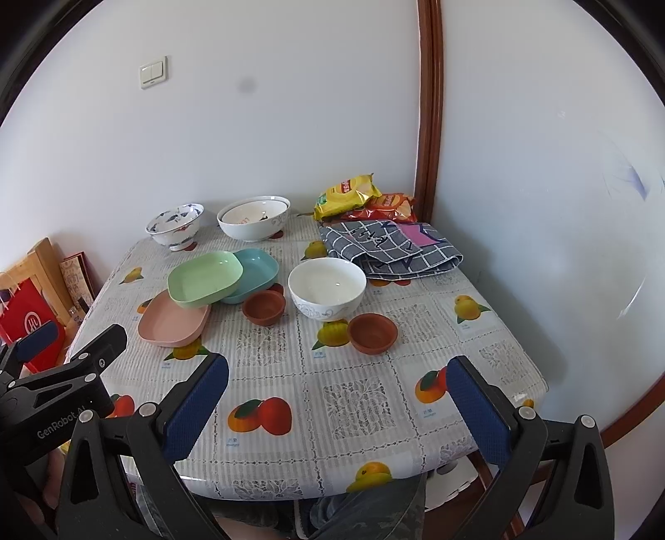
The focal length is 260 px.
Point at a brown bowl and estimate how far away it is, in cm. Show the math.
Location: (373, 332)
Edge pixels: (348, 333), (397, 333)
Apparent size = 397 - 348 = 49 px
Actual size ~ 7.1 cm
Distance from the camera = focal length * actual size / apparent size = 260 * 7.1 / 49 = 37.7 cm
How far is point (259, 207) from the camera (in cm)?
70.0
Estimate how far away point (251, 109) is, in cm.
56.6
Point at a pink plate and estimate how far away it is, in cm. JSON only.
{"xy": [165, 325], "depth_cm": 38.8}
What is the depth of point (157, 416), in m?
0.06
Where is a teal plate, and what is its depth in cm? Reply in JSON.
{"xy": [259, 267], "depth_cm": 52.0}
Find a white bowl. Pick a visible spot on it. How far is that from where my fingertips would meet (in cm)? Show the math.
Where the fingertips would meet: pixel (339, 353), depth ~ 12.9 cm
White bowl: pixel (326, 287), depth ~ 44.5 cm
Ahead = object depth - fingertip depth = 44.5 - 12.9 = 31.6 cm
Right of the fingertips ~ -2.0 cm
Down from the fingertips ~ -2.9 cm
Straight-line distance = sqrt(ahead**2 + right**2 + down**2) = sqrt(31.6**2 + (-2.0)**2 + (-2.9)**2) = 31.8 cm
